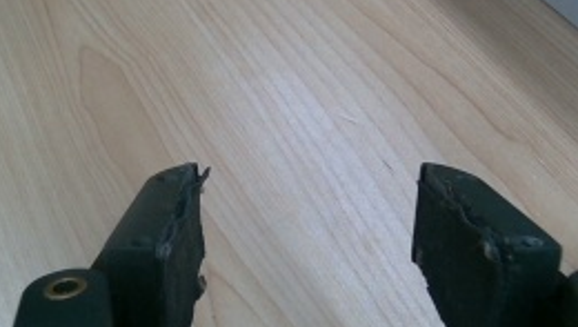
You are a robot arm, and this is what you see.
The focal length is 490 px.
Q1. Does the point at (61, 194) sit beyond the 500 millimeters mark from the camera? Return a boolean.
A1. false

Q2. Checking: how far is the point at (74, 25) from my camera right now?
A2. Estimated at 234 millimeters.

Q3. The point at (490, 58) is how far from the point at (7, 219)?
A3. They're about 214 millimeters apart.

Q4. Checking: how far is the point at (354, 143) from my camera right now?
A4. The depth is 198 millimeters.

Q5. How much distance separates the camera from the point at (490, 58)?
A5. 213 millimeters or so.

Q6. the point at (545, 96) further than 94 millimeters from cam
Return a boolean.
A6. true

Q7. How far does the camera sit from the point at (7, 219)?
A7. It's roughly 191 millimeters from the lens.

